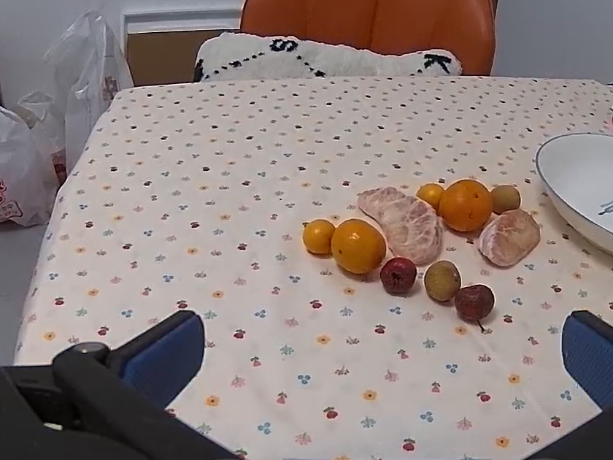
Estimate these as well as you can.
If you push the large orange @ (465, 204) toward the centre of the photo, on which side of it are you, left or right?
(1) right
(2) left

1

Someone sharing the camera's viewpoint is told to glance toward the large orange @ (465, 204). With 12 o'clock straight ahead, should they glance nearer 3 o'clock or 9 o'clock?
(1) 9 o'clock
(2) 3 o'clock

2

